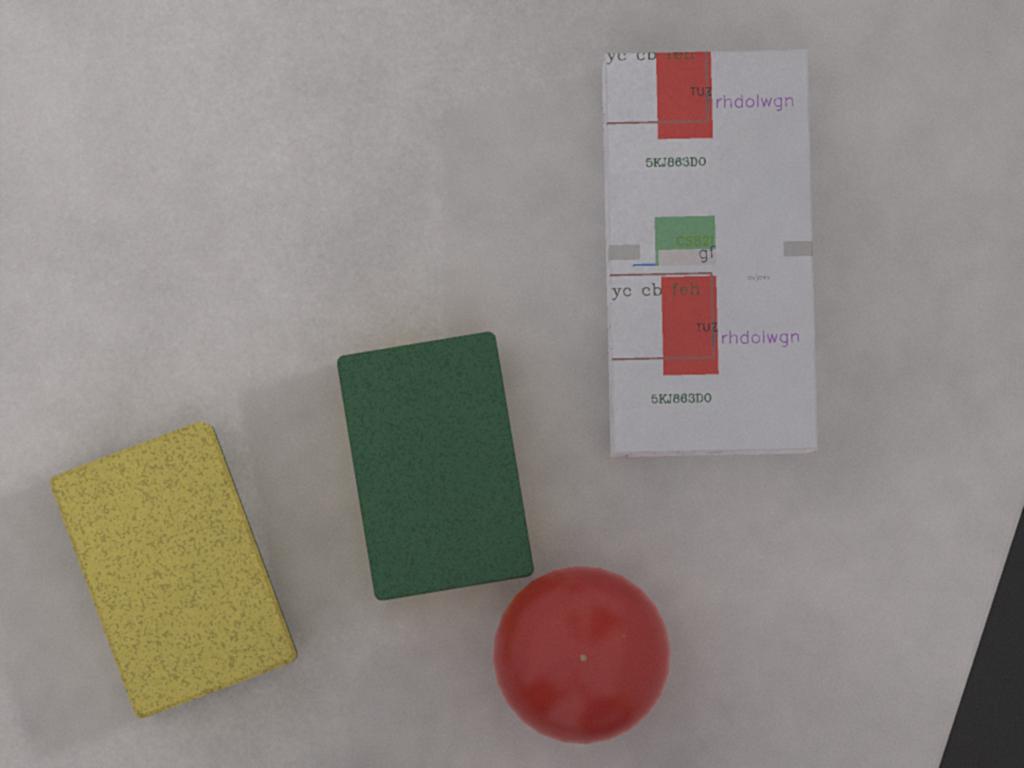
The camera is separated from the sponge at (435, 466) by 4.9 ft.
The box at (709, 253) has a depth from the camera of 4.9 ft.
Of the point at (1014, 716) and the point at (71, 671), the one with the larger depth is the point at (1014, 716).
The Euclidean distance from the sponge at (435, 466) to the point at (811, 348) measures 0.6 ft.
